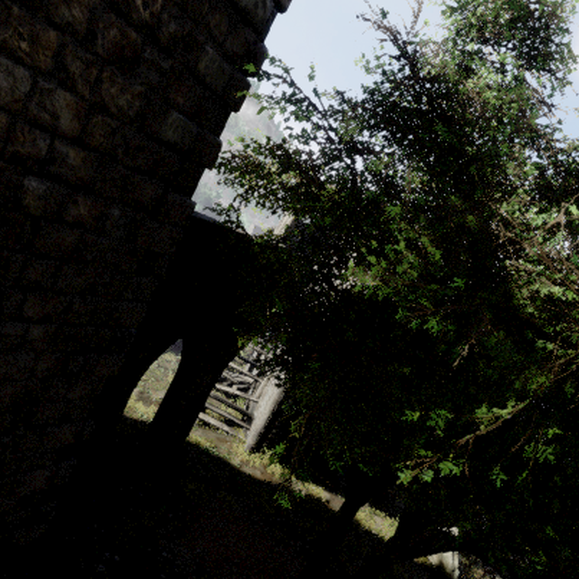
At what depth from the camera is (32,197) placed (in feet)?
14.8

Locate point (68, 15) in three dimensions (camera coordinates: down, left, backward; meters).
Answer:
(-2.34, 1.94, -4.17)

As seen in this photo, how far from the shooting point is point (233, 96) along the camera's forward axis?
603 centimetres

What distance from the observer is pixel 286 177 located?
894cm

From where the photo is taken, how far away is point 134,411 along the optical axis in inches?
583

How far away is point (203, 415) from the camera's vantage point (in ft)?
53.1

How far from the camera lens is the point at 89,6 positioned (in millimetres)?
4281

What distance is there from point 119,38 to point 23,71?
1008 mm

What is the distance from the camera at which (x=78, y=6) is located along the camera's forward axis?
4.20m

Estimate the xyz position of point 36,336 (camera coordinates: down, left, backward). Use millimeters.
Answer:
(604, 3084, -5358)

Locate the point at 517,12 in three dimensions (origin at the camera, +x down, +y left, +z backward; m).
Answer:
(-3.49, -2.89, -6.54)

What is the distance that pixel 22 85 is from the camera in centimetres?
410

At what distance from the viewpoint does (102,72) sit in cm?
463
